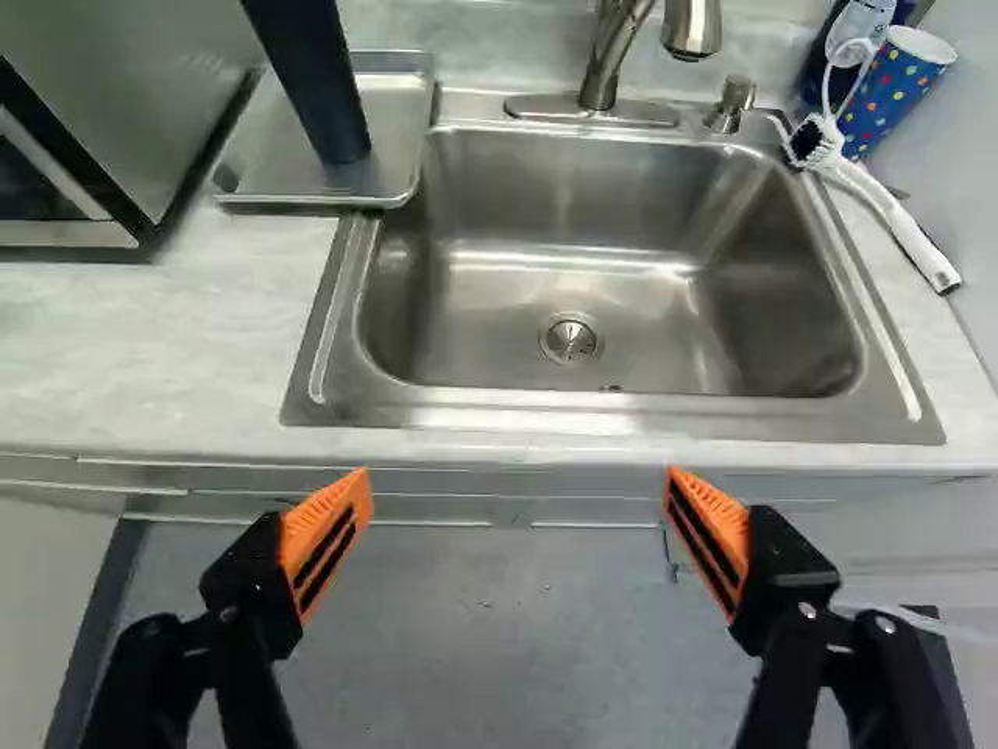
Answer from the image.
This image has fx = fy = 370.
Of the drain at x=569, y=342 and the faucet at x=691, y=27, the one sitting further away is the drain.
The drain at x=569, y=342 measures 10.6 cm across.
